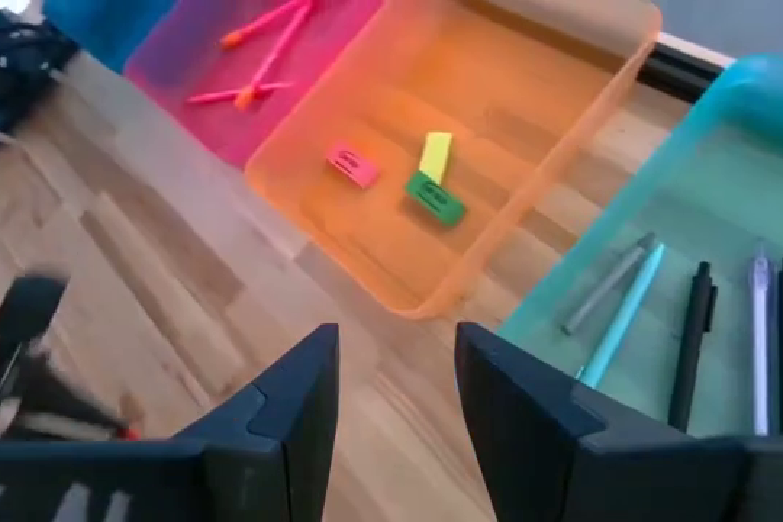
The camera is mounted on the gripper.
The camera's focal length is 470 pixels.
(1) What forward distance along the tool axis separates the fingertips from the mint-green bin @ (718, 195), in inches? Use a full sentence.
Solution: In the pointing direction, the distance still to close between the jaws and the mint-green bin @ (718, 195) is 8.2 inches.
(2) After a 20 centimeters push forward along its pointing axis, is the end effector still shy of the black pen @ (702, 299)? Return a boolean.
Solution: false
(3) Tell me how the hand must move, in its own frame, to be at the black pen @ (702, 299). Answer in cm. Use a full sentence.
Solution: The hand-frame displacement from the fingertips to the black pen @ (702, 299) is 20.1 centimeters to the right, 6.7 centimeters down and 16.6 centimeters forward.
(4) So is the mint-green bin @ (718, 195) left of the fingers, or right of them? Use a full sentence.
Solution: Relative to my fingers, the mint-green bin @ (718, 195) is on my right.
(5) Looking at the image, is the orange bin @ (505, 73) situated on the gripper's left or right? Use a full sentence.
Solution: With respect to the fingers, the orange bin @ (505, 73) is located on the right.
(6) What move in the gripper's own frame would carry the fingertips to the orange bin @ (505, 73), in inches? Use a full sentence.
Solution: The hand-frame displacement from the fingertips to the orange bin @ (505, 73) is 4.3 inches to the right, 2.6 inches up and 12.7 inches forward.
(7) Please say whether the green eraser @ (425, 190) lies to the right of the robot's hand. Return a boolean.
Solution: true
